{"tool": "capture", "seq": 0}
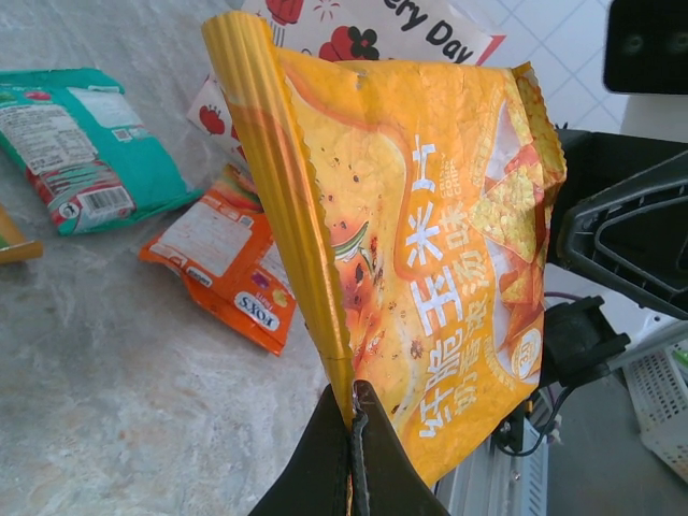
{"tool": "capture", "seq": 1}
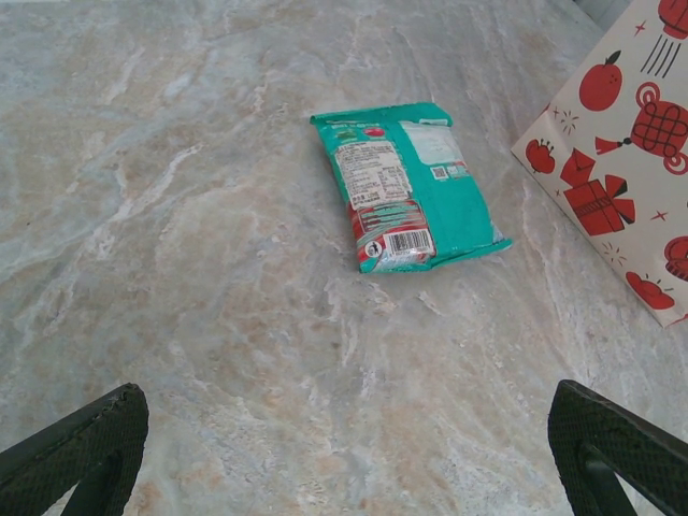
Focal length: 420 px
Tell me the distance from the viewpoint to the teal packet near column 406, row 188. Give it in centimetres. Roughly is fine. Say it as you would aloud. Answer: thirty-two centimetres
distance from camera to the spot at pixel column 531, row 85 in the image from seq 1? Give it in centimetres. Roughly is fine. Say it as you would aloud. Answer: forty-nine centimetres
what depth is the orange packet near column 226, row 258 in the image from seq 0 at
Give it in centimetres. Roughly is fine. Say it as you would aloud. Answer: thirty-five centimetres
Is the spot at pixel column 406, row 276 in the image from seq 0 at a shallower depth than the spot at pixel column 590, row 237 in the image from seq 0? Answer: yes
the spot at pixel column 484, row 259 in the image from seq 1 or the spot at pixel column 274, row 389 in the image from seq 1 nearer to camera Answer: the spot at pixel column 274, row 389 in the image from seq 1
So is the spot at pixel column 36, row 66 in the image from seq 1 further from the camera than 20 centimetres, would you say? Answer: yes
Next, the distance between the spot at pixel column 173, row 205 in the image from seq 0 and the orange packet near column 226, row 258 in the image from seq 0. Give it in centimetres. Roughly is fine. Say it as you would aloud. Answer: seven centimetres
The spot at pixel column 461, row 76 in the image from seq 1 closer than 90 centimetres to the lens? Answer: yes
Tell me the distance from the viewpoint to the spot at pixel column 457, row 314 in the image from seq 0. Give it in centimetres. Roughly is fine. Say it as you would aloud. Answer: twelve centimetres
